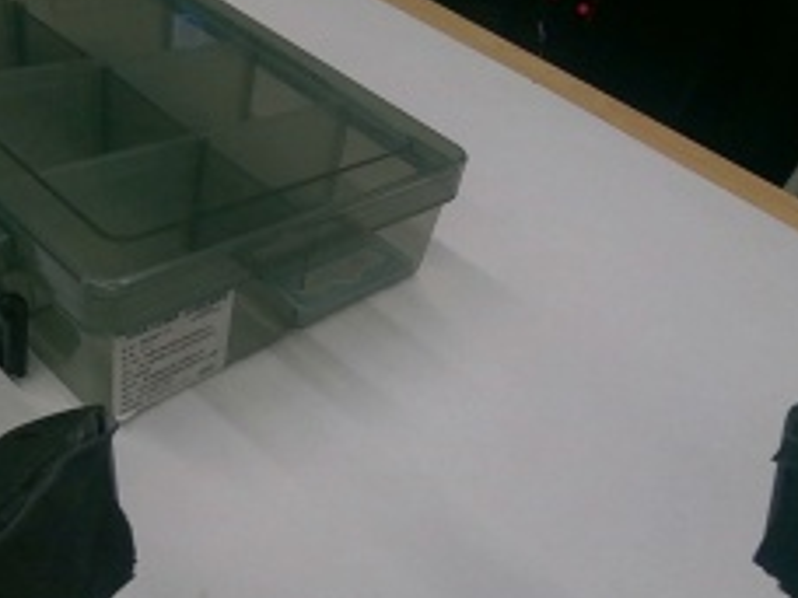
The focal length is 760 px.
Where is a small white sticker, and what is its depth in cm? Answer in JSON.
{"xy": [176, 351], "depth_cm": 18.7}
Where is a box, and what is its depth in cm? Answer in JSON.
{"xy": [166, 190], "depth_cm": 21.8}
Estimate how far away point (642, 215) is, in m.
0.344
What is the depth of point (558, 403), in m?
0.238
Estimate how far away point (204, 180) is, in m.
0.222
